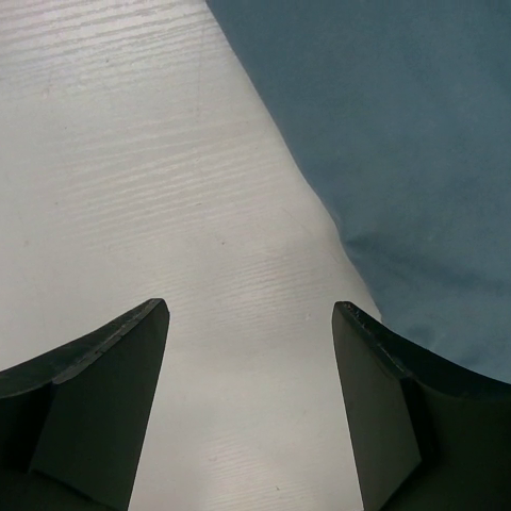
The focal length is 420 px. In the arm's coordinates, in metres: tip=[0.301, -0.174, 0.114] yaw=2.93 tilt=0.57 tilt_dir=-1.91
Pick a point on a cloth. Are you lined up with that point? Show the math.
Cloth: pixel (443, 122)
Going straight down, the gripper lands at: (242, 237)
Error right in the image ≈ 0.108 m
Error up in the image ≈ 0.064 m
Image right, in the arm's axes = (cos(yaw), sin(yaw)) = (cos(2.93), sin(2.93)) = (-0.978, 0.210)
Image up, in the arm's axes = (-sin(yaw), cos(yaw)) = (-0.210, -0.978)
Move = error right × image right + error up × image up = 0.108 × (-0.978, 0.210) + 0.064 × (-0.210, -0.978) = (-0.119, -0.040) m
Goal = tip + move = (0.301, -0.174) + (-0.119, -0.040) = (0.182, -0.214) m
Distance to move = √((-0.119)² + (-0.040)²) = 0.126 m
Lined up (within 0.02 m)? 0.126 ≥ 0.02, so no
